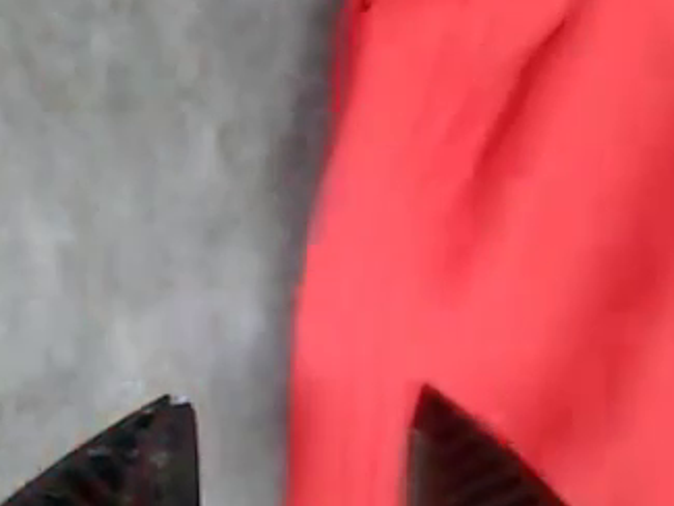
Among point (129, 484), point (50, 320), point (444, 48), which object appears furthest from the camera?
point (50, 320)

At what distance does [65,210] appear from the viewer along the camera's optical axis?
6.07 inches

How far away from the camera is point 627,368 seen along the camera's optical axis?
16.0cm

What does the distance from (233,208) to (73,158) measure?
0.03 meters

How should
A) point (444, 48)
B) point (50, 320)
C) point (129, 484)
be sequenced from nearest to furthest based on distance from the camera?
point (129, 484) → point (444, 48) → point (50, 320)

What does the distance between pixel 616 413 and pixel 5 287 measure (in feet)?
0.35

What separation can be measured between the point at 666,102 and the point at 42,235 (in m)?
0.10

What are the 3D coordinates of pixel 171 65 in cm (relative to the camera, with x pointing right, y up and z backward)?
(-2.5, 2.8, -14.3)

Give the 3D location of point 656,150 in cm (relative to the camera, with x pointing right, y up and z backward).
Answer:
(4.9, 1.6, -15.1)

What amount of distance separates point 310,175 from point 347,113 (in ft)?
0.04

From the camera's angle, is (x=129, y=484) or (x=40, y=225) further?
(x=40, y=225)

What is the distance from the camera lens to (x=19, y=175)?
151 millimetres

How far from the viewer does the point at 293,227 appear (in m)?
0.16

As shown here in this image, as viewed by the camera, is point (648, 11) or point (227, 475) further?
point (227, 475)

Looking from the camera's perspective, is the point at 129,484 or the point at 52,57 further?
the point at 52,57

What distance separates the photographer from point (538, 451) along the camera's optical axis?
0.546 feet

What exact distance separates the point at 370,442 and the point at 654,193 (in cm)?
6.2

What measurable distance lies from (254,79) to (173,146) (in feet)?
0.06

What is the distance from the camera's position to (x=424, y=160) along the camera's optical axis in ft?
0.49

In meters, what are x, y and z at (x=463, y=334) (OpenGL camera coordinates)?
(0.021, -0.014, -0.156)

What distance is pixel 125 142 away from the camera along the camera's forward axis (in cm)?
14.9

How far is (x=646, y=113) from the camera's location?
0.15m

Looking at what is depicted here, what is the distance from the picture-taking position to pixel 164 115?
0.15 meters
